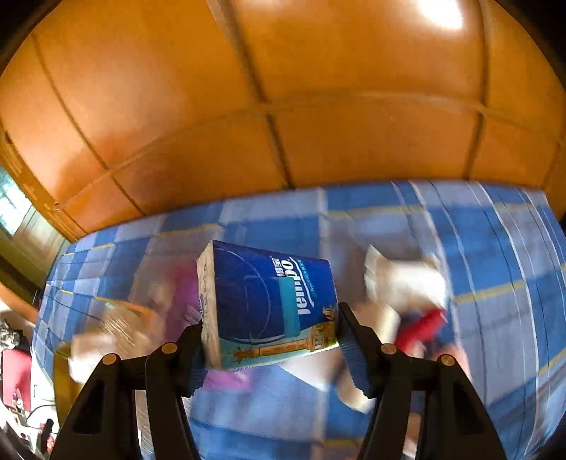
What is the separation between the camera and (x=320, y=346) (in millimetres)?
96

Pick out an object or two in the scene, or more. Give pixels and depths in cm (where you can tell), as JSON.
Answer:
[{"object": "bed", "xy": [495, 248]}, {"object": "blue tissue pack", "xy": [269, 304], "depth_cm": 9.0}]

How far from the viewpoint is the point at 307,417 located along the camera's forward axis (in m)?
0.187

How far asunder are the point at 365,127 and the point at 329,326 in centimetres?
31.2

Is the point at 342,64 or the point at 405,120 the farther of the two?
the point at 405,120

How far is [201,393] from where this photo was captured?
22.0cm

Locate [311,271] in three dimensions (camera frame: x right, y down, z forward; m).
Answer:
(0.017, 0.012, 0.111)

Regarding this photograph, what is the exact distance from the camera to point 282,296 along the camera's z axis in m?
0.095

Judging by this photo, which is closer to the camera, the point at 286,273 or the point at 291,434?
the point at 286,273

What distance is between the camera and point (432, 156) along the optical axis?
0.299 meters

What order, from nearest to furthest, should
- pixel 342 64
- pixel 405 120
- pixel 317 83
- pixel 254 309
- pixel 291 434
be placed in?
pixel 254 309, pixel 291 434, pixel 342 64, pixel 317 83, pixel 405 120

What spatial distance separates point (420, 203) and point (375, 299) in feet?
0.658

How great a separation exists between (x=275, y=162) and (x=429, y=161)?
291mm

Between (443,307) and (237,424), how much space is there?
0.293m

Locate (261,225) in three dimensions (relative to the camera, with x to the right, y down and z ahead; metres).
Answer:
(-0.026, -0.034, 0.353)

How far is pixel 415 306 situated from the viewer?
20.6cm

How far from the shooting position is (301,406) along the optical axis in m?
0.195

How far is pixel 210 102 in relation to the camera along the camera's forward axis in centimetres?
26.4
